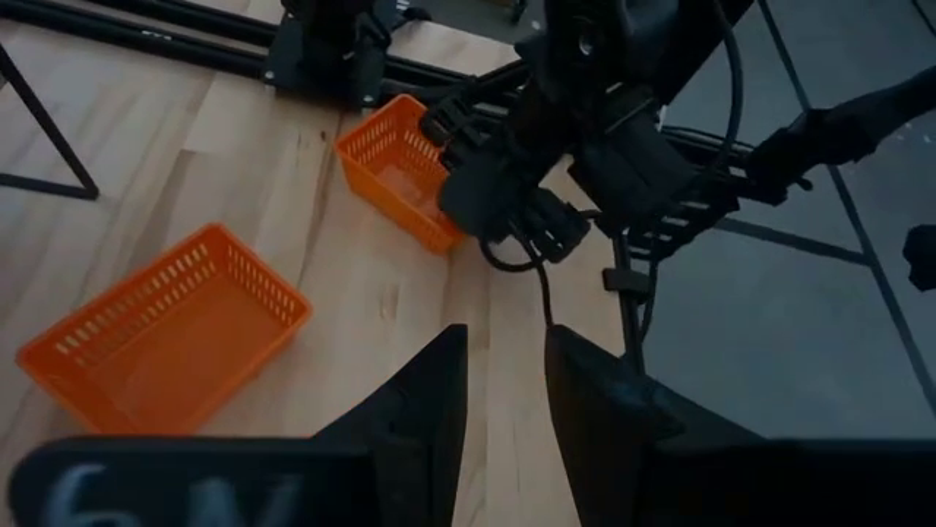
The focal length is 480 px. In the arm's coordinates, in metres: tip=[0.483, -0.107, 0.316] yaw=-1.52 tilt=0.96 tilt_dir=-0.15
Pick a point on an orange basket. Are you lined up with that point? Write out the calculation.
Orange basket: pixel (144, 360)
Going straight down, the gripper lands at: (373, 510)
Offset right in the image ≈ -0.190 m
Offset up in the image ≈ 0.097 m
Image right, in the arm's axes = (cos(yaw), sin(yaw)) = (cos(-1.52), sin(-1.52)) = (0.051, -0.999)
Image up, in the arm's axes = (-sin(yaw), cos(yaw)) = (0.999, 0.051)
Move = offset right · image right + offset up · image up = -0.190 · (0.051, -0.999) + 0.097 · (0.999, 0.051) = (0.087, 0.195) m
Goal = tip + move = (0.483, -0.107) + (0.087, 0.195) = (0.570, 0.088) m
Length of the move = √(0.087² + 0.195²) = 0.214 m
Lined up (within 0.02 m)? 0.214 ≥ 0.02, so no
